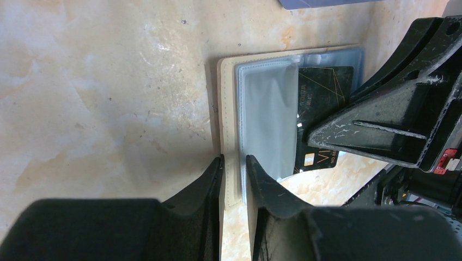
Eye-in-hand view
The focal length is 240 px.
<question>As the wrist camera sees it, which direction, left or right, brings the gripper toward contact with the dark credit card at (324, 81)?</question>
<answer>right</answer>
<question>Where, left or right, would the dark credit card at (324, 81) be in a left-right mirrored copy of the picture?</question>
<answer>left</answer>
